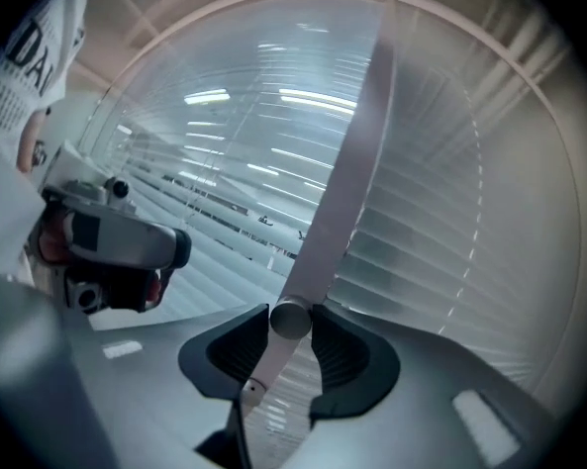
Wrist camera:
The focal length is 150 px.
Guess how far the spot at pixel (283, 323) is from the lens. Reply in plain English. Seen from the camera, the spot at pixel (283, 323) lies at a depth of 104 millimetres.
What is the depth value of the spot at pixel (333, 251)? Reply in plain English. From where the picture was taken, the spot at pixel (333, 251) is about 112 millimetres away.
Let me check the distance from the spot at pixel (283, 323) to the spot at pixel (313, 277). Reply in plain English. The real-world distance between the spot at pixel (283, 323) and the spot at pixel (313, 277) is approximately 42 millimetres.
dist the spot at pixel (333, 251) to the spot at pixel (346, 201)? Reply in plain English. The vector from the spot at pixel (333, 251) to the spot at pixel (346, 201) has a length of 39 millimetres.
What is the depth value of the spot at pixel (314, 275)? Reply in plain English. The spot at pixel (314, 275) has a depth from the camera of 113 millimetres.
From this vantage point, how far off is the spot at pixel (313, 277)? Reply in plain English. Relative to the camera, the spot at pixel (313, 277) sits at a depth of 112 millimetres.
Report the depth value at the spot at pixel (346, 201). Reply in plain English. The spot at pixel (346, 201) is at a depth of 107 millimetres.
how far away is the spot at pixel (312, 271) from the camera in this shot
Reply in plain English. Looking through the camera, the spot at pixel (312, 271) is about 113 millimetres away.
